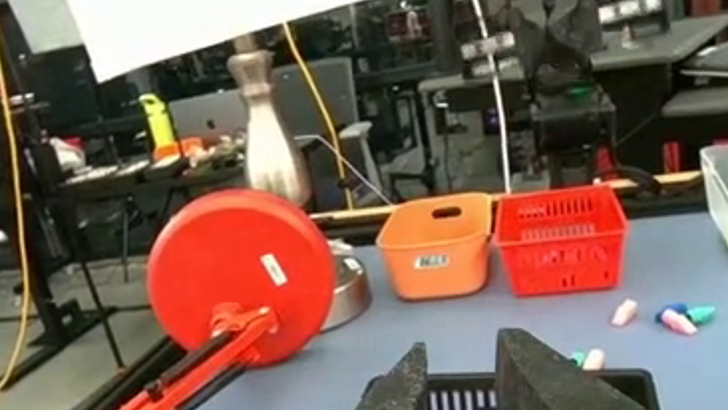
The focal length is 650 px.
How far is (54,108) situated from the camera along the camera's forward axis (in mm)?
2442

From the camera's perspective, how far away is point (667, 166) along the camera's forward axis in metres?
1.003

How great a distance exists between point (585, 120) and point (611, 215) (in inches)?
4.93

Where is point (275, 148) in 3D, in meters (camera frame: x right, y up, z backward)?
(-0.078, 0.049, -0.580)

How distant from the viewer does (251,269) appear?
501 mm

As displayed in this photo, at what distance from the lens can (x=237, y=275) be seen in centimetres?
50.1

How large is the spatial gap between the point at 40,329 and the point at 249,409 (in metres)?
2.947

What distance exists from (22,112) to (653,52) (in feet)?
6.311

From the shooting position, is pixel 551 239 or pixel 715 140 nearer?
pixel 551 239

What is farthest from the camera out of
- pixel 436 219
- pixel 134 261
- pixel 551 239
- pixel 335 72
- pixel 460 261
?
pixel 134 261

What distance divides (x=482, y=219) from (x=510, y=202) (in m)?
0.042

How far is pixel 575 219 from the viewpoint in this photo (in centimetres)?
65.2

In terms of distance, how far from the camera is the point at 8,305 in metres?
3.484

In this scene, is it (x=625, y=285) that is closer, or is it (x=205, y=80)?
(x=625, y=285)

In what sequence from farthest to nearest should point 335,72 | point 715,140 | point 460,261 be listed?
point 335,72, point 715,140, point 460,261

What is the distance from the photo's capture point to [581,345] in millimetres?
468

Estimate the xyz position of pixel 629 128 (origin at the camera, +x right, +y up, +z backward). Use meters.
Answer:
(0.422, 0.121, -1.014)

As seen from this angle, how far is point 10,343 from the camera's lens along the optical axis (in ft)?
9.702

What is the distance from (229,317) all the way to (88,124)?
2.266 metres

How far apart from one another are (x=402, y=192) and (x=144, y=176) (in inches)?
63.84

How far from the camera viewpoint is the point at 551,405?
74 mm

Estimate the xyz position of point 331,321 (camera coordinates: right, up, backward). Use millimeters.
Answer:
(-29, -106, -583)

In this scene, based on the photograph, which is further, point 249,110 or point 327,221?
point 327,221
